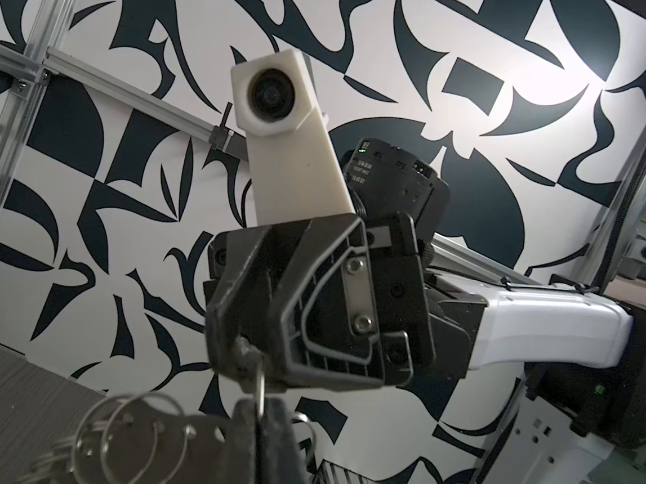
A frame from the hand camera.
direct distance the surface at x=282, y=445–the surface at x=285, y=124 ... 0.120 m
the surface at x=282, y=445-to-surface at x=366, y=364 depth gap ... 0.074 m
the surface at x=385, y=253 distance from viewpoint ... 0.178 m
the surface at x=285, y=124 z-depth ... 0.161 m
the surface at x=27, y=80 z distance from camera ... 0.512 m
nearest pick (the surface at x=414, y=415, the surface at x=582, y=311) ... The surface at x=582, y=311
